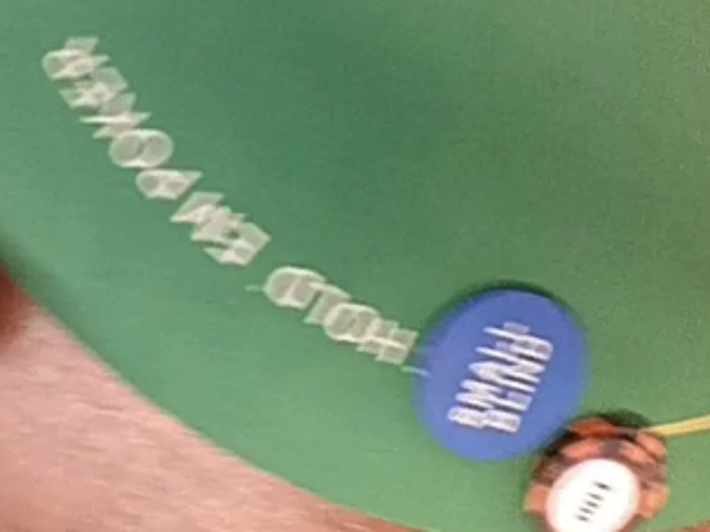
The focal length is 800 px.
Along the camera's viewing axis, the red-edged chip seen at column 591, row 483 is 0.22 m out.
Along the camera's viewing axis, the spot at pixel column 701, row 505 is 0.24 m out.
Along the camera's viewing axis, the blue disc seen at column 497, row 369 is 0.21 m out.
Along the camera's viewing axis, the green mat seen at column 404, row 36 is 0.20 m out.
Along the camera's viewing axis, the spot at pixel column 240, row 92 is 0.20 m out.
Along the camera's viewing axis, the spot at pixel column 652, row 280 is 0.22 m out.
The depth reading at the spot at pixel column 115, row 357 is 0.20 m.
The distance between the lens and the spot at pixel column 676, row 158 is 0.22 m.
